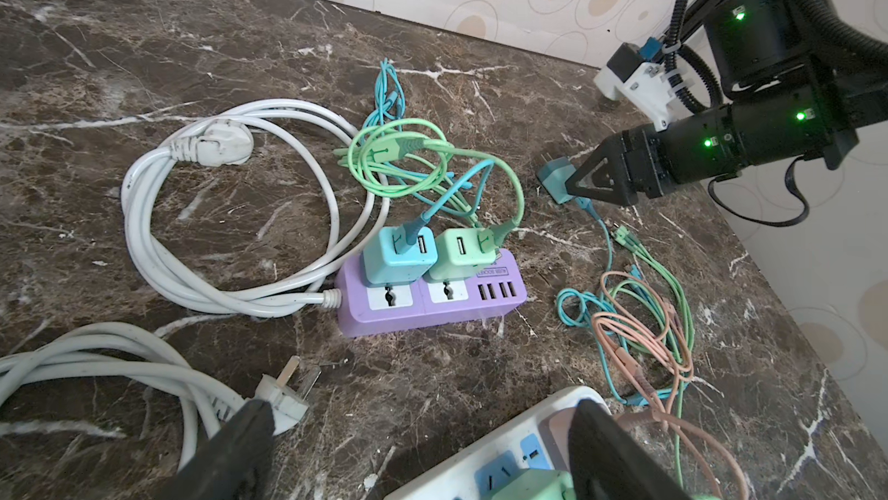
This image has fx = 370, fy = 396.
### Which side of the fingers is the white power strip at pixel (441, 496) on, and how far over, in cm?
right 1.5 cm

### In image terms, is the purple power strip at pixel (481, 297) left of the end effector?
no

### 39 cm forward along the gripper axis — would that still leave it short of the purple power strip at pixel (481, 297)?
no

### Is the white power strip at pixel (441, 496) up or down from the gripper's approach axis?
down

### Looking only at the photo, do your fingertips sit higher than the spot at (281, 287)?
no

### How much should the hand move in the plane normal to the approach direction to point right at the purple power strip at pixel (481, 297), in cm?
right 5.4 cm, down 10.7 cm

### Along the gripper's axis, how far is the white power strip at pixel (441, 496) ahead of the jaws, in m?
0.063 m

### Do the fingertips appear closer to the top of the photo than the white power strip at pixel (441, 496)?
yes

